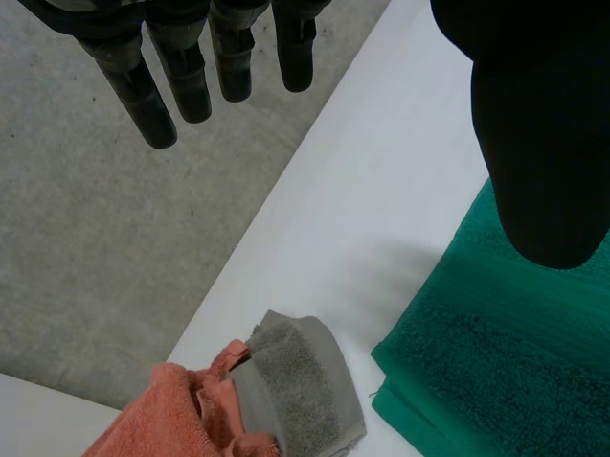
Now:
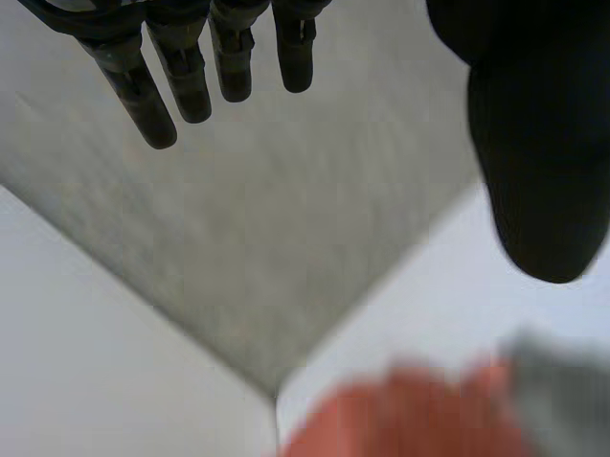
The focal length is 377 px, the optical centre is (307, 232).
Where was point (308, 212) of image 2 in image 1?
[124, 230]
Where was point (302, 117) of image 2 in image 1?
[90, 142]
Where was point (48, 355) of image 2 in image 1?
out of view
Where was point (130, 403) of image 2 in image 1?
out of view
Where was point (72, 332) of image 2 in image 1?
out of view
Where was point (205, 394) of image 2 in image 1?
[46, 430]
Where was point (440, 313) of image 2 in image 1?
[242, 299]
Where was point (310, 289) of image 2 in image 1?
[147, 301]
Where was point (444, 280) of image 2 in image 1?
[250, 267]
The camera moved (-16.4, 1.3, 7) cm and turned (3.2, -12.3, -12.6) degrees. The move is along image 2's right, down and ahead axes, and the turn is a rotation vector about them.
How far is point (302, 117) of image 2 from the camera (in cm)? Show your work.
Same point in image 1: (90, 142)
Lens distortion: small
Without the rotation = (90, 142) rotated by (-3.2, 12.3, 12.6) degrees = (208, 138)
Shift in x = 208 - 302 = -94 px
Pixels from centre = 208 - 307 = -99 px
Depth = (focal length * move right - pixels from centre * move ahead) / shift = (377 * (-16.4) - (-99) * 7) / (-94) = (-6182.8 - (-693)) / (-94) = -5489.8 / (-94) = 58.4 cm
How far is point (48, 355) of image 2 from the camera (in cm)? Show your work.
Same point in image 1: out of view, so can't triangulate
Depth by eye ~ 36.6 cm
